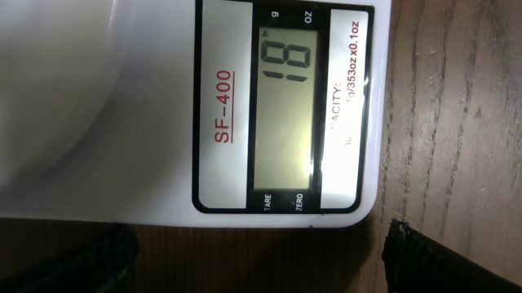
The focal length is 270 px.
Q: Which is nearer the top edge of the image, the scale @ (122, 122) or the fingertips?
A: the scale @ (122, 122)
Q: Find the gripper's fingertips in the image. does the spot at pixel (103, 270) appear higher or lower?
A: lower
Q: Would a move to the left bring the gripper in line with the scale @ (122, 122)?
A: yes
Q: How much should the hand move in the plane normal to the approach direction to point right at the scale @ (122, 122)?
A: left: 0.044 m / up: 0.042 m
